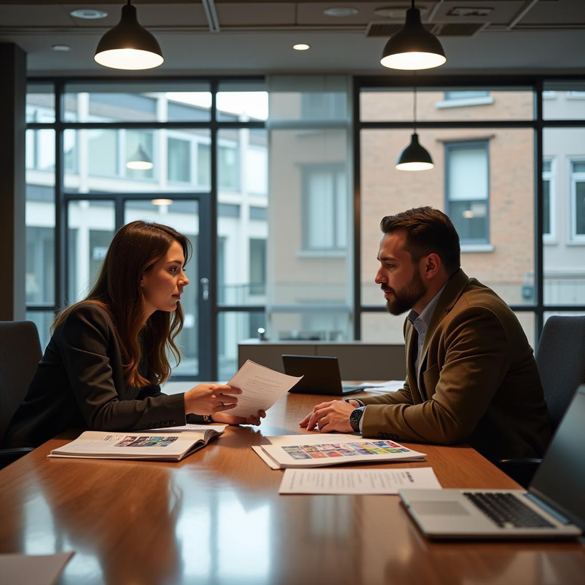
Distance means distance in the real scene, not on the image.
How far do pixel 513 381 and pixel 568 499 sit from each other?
910mm

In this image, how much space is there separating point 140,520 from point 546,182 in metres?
6.40

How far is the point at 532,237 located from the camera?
22.1 feet

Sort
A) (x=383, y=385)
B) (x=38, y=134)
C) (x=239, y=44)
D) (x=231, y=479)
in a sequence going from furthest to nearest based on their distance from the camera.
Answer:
(x=38, y=134)
(x=239, y=44)
(x=383, y=385)
(x=231, y=479)

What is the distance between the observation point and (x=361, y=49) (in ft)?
18.9

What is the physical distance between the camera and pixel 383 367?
454 centimetres

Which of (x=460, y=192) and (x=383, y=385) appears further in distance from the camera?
(x=460, y=192)

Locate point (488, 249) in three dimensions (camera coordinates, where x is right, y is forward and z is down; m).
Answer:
(1.98, 6.98, -0.43)

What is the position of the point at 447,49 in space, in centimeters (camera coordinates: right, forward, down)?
(128, 573, -201)

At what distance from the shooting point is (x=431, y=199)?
723 centimetres

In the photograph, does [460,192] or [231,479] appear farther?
[460,192]

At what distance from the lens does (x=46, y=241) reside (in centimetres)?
668

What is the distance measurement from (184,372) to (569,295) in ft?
12.4

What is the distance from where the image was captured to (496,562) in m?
0.96

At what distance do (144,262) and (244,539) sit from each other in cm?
129

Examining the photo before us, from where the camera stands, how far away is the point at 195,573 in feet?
3.05

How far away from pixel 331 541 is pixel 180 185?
19.8 ft

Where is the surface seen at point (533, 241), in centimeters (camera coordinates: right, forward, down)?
(232, 668, -49)

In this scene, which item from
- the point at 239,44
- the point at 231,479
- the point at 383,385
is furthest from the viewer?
the point at 239,44

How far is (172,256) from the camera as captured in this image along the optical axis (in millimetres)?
2248

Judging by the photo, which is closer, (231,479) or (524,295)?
(231,479)

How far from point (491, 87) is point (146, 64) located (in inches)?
180

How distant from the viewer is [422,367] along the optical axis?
2.04 m
